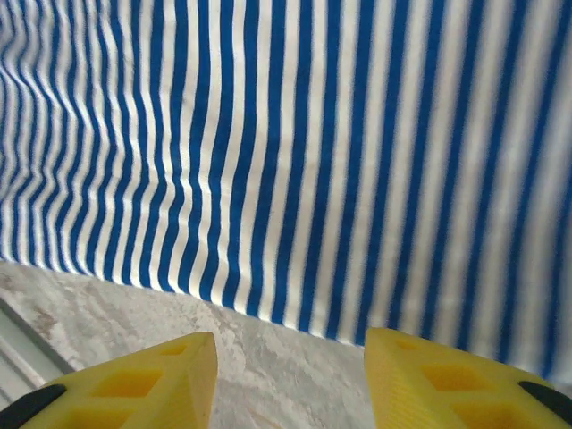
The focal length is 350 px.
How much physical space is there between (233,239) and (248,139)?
0.04 metres

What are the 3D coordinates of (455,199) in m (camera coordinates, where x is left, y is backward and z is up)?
(-0.049, -0.102, 0.004)

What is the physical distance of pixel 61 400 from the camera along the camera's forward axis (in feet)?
0.20

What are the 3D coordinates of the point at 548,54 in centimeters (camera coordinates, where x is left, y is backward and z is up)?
(-6.6, -8.7, 4.0)

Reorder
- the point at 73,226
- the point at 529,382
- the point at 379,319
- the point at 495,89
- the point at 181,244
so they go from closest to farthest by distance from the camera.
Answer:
1. the point at 529,382
2. the point at 495,89
3. the point at 379,319
4. the point at 181,244
5. the point at 73,226

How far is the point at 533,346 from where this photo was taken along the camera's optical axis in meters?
0.10

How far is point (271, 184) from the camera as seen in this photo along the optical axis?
124mm

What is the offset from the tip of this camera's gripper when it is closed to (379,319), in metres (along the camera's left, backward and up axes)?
(-0.030, -0.024, 0.000)

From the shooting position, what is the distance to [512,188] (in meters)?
0.10

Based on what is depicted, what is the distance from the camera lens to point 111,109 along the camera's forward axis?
14.5 centimetres

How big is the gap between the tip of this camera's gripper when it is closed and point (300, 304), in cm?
3.5

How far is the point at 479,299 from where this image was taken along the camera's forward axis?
104 mm

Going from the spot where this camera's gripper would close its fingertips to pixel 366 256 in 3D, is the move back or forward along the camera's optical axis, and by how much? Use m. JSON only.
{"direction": "forward", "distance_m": 0.022}

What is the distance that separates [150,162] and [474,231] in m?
0.12

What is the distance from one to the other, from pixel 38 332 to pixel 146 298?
0.09 meters

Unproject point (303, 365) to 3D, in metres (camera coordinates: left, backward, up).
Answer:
(-0.006, -0.133, -0.058)

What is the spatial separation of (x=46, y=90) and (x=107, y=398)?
152mm

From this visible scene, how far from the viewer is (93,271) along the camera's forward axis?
167mm

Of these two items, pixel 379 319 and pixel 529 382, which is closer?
pixel 529 382

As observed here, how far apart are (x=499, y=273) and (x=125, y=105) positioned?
0.485 ft

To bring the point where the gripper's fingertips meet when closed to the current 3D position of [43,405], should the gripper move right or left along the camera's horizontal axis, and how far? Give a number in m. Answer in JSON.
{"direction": "left", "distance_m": 0.043}

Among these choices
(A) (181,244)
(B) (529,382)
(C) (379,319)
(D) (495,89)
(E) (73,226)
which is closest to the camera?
(B) (529,382)

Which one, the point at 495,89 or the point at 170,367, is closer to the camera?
the point at 170,367

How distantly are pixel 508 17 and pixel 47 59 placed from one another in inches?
6.93

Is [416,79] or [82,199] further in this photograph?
[82,199]

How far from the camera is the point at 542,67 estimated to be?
0.290 feet

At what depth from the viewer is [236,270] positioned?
136mm
